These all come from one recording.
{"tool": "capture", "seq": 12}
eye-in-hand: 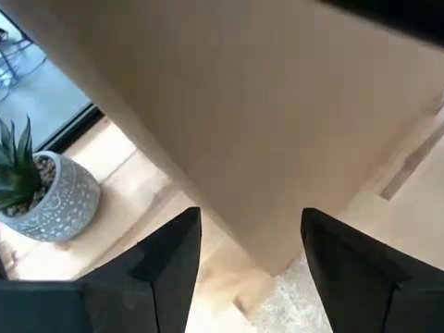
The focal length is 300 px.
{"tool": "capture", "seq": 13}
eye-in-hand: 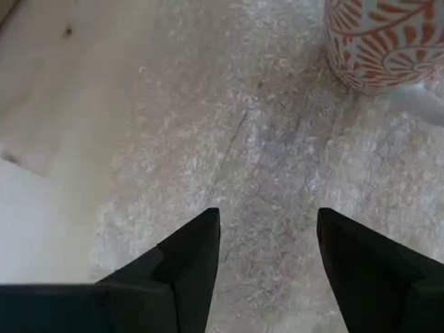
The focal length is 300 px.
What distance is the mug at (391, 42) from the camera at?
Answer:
10.1 centimetres
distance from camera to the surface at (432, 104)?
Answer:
16.0 centimetres
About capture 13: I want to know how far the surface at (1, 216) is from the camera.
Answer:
20.3 centimetres
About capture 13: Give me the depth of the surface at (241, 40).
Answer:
19.1 centimetres
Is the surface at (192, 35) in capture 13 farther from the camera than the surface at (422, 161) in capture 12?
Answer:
Nope
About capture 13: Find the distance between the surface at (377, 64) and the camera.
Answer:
11.9 centimetres
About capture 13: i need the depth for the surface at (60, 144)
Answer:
20.4 centimetres
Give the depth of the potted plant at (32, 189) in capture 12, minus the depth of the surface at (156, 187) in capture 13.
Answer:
11.4 centimetres
